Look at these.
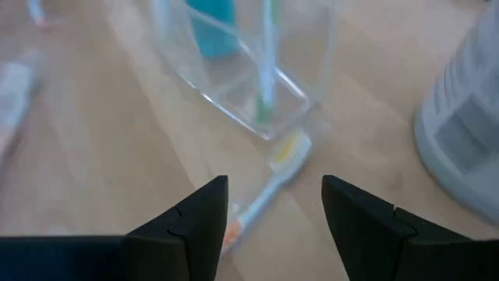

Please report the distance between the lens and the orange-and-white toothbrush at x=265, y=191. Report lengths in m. 0.148 metres
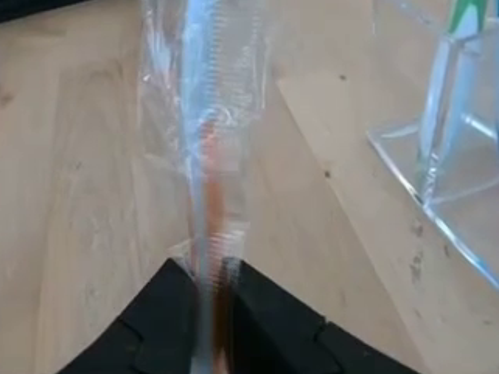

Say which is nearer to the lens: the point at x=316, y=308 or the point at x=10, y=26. the point at x=316, y=308
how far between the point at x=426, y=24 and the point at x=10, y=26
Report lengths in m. 0.345 metres
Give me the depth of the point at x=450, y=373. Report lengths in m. 0.177 metres
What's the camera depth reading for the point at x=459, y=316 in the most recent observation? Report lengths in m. 0.192 metres
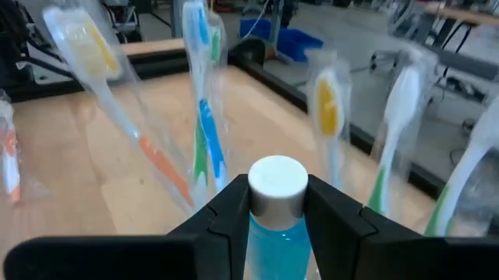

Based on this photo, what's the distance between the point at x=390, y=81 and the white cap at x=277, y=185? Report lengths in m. 3.190 metres
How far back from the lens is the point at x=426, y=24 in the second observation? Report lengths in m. 0.346 metres
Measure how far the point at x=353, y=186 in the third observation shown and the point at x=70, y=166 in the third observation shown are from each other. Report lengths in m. 0.314 metres
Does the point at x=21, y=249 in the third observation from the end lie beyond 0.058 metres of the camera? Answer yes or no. no
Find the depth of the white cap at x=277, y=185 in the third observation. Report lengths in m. 0.091 metres
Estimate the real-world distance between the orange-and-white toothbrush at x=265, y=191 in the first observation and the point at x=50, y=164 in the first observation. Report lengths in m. 0.155 metres
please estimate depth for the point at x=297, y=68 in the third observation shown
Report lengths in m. 2.774 metres
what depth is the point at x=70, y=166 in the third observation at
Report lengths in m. 0.266 metres
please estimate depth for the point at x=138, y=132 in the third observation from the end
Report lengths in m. 0.184 metres
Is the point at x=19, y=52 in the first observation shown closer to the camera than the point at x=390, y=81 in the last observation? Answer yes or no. yes
